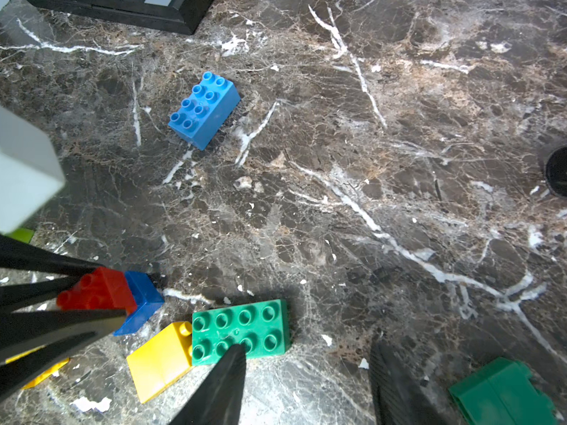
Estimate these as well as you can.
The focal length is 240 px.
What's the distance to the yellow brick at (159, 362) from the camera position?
approximately 17 cm
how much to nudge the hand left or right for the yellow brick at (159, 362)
left 10 cm
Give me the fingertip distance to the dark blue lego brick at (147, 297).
approximately 15 cm
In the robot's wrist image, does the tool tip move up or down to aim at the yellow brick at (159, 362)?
down
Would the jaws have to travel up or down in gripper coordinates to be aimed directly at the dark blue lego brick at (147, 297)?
down
